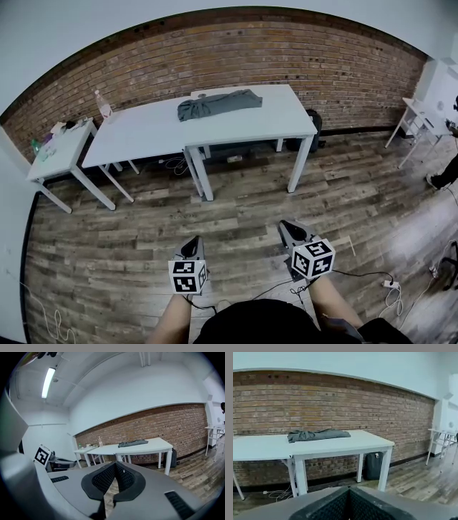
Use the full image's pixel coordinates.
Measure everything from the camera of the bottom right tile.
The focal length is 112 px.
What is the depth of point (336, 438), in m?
0.99
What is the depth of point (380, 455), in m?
1.65
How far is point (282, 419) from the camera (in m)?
1.13
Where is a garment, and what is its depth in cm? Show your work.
Pixel: (318, 434)
Opposite edges: (287, 437), (348, 431)
Span in the image = √((348 - 287)² + (437 - 431)²) = 61 px
True span ≈ 54.4 cm
Depth = focal length × true span / span in the image = 112 × 54.4 / 61 = 99.9 cm
